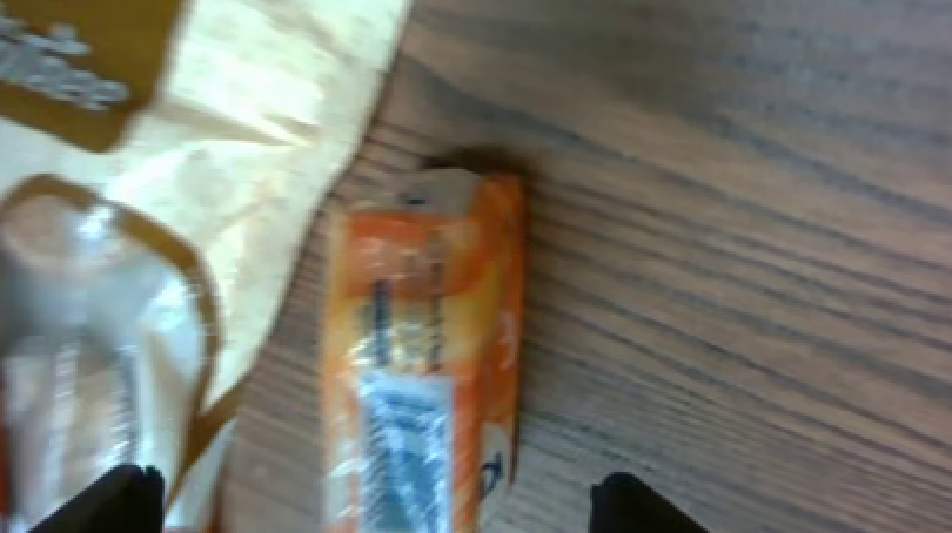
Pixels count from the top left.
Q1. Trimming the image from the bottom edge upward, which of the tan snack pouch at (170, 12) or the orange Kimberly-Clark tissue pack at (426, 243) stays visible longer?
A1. the tan snack pouch

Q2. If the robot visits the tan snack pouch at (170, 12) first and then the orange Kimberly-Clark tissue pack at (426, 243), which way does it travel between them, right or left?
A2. right

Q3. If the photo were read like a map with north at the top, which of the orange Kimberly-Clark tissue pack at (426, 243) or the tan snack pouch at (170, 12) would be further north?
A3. the tan snack pouch

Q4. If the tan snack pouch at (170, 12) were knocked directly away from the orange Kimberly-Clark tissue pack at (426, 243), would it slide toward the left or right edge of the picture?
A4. left

